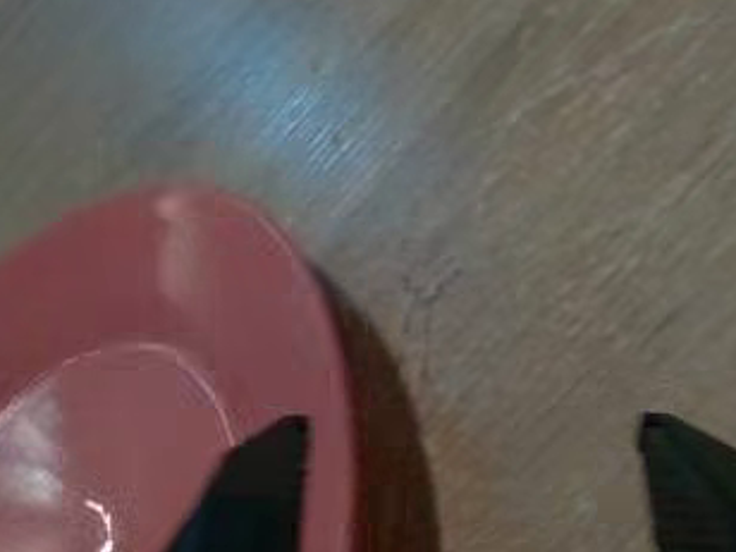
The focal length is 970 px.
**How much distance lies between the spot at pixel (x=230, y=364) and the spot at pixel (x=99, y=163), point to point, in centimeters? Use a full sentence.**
The spot at pixel (x=99, y=163) lies at a distance from the spot at pixel (x=230, y=364) of about 12.6 cm.

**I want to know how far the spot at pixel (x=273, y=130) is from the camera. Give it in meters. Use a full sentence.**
Looking through the camera, the spot at pixel (x=273, y=130) is about 0.242 m away.

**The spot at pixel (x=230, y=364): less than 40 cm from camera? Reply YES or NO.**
YES.

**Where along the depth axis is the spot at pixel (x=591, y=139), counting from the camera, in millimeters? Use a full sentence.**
The spot at pixel (x=591, y=139) is at a depth of 174 mm.

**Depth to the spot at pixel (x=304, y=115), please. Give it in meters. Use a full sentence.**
The range from the camera to the spot at pixel (x=304, y=115) is 0.237 m.

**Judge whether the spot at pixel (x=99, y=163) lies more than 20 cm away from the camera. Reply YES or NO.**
YES.

